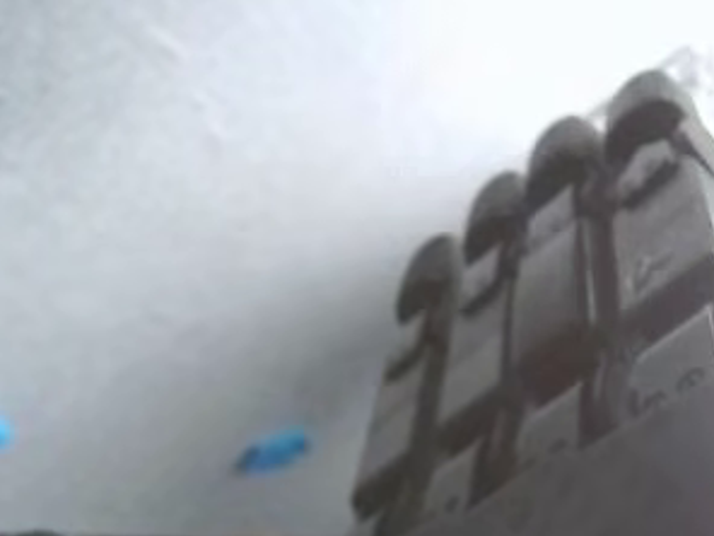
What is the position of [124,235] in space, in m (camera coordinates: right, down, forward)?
(-0.085, -0.011, 0.309)

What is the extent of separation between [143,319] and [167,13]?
0.156 m

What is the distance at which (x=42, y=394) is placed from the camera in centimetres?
37.3

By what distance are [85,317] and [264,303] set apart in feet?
0.287

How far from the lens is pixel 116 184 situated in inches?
11.32

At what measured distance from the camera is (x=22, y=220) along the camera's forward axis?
0.917 ft

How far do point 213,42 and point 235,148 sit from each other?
49 millimetres

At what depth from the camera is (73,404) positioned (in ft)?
1.285

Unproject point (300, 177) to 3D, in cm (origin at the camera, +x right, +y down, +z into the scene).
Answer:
(-2.2, -3.5, 32.9)

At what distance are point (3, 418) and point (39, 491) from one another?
0.317ft

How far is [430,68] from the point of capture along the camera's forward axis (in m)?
0.312

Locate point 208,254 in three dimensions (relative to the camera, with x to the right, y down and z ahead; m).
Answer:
(-0.061, -0.005, 0.344)

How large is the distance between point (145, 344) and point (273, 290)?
0.064 metres

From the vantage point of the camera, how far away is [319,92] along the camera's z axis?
0.295 metres

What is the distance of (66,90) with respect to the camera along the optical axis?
24.7cm

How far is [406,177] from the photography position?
0.364 metres

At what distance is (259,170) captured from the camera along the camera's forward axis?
0.314 metres

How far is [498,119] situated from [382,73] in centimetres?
7.8
